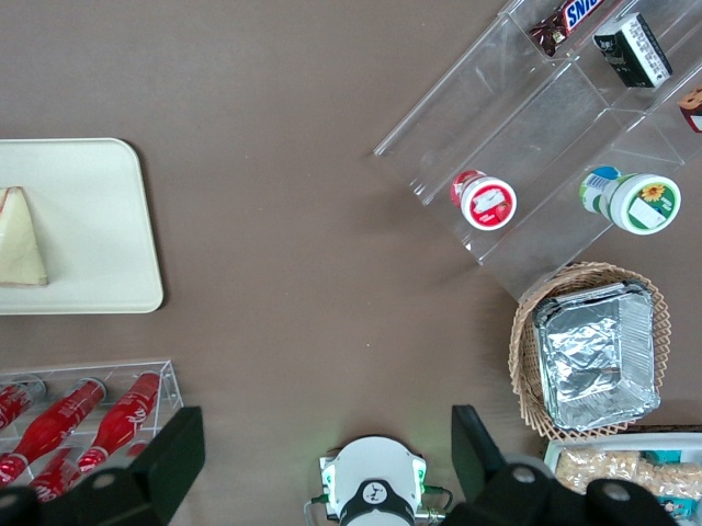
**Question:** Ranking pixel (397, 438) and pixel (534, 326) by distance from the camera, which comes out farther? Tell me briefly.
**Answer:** That's pixel (397, 438).

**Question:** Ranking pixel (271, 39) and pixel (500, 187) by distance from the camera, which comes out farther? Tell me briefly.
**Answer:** That's pixel (271, 39).

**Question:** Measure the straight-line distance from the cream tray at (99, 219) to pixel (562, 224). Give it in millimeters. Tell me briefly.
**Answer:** approx 635 mm

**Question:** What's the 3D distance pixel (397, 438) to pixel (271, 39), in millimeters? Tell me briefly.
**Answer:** I get 648 mm.

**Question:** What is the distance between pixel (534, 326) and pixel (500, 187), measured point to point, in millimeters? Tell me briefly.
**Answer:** Looks like 273 mm.

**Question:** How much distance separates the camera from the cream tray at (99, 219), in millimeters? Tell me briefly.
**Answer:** I'd estimate 626 mm.

